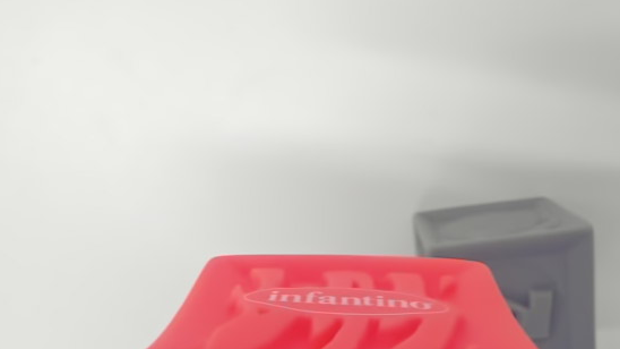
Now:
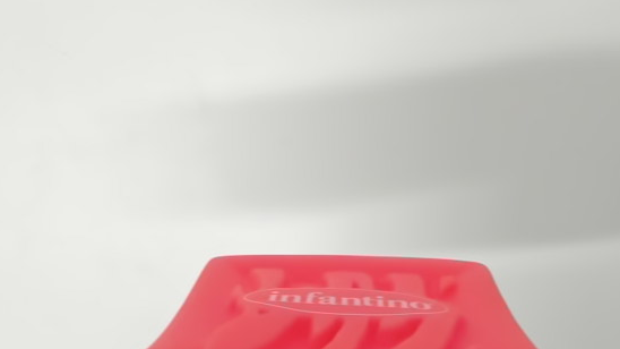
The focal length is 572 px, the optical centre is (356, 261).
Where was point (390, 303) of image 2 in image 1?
moved
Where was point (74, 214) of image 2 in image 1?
out of view
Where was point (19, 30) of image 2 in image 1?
out of view
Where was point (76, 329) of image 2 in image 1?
out of view
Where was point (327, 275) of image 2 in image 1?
moved
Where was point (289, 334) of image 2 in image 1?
moved
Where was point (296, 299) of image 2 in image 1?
moved
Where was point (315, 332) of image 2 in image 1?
moved
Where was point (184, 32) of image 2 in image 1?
out of view
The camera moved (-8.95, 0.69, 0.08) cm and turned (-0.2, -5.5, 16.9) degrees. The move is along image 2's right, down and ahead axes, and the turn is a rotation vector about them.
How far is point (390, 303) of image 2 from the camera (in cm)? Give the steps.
Same point in image 1: it moved, so can't triangulate
Depth by eye ≈ 9.5 cm
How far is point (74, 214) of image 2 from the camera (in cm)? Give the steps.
Same point in image 1: out of view, so can't triangulate
Depth by eye ≈ 24.3 cm
